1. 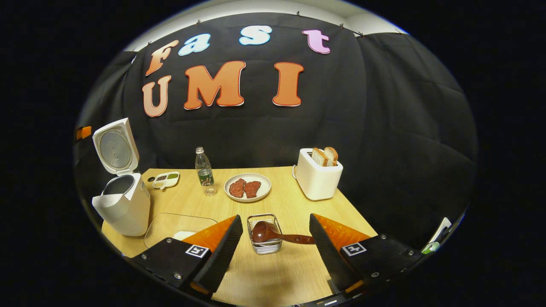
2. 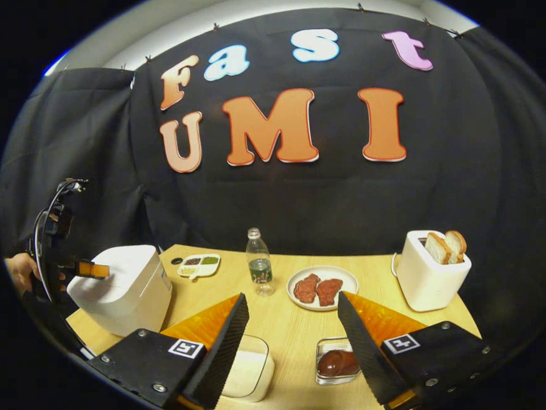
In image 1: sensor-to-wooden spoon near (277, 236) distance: 23.3 centimeters.
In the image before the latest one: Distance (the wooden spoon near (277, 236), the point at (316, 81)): 84.2 centimeters.
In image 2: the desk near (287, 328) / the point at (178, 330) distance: 38.3 centimeters.
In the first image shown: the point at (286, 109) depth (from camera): 72.0 centimeters.
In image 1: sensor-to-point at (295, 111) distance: 73.1 centimeters.
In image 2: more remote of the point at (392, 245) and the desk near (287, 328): The point at (392, 245).
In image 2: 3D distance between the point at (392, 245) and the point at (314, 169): 46.0 centimeters.
